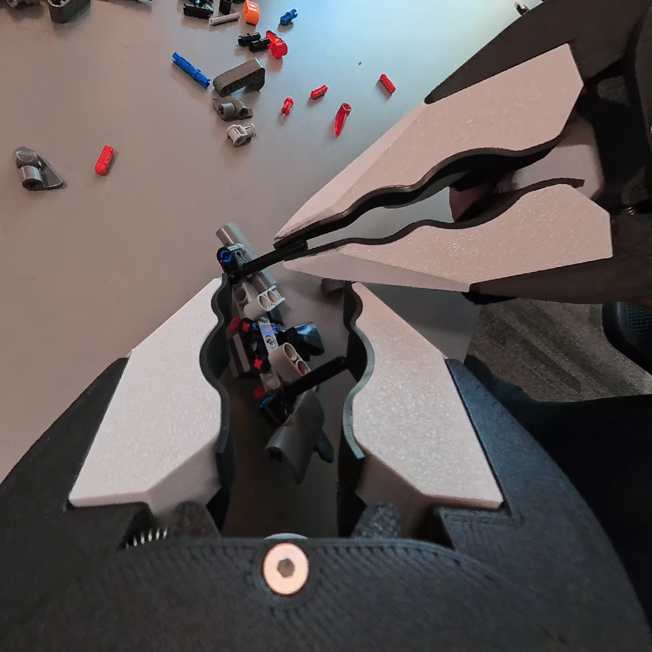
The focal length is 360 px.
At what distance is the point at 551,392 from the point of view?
1428mm

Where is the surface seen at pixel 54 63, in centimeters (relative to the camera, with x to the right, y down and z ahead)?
(-13.4, -12.9, 16.2)

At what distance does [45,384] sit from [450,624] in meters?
0.14

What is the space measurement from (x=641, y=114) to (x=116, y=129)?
20.2 cm

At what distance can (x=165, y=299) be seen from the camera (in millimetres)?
150

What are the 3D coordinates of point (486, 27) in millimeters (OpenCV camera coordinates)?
(168, -320, 401)

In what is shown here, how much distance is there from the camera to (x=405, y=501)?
0.07m

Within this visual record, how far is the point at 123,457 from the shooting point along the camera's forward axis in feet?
0.21

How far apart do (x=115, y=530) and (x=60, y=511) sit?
1.1 centimetres

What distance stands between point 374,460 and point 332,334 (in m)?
0.12

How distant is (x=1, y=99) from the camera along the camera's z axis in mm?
145

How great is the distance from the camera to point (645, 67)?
107mm

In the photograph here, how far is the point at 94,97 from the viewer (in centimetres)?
16.6

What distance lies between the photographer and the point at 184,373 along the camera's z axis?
0.08m

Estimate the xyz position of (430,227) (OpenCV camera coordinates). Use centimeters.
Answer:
(3.2, -3.2, 11.9)

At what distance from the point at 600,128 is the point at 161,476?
0.515 feet

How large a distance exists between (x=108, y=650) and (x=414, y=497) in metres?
0.05

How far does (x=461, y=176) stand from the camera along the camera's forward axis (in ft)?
0.45
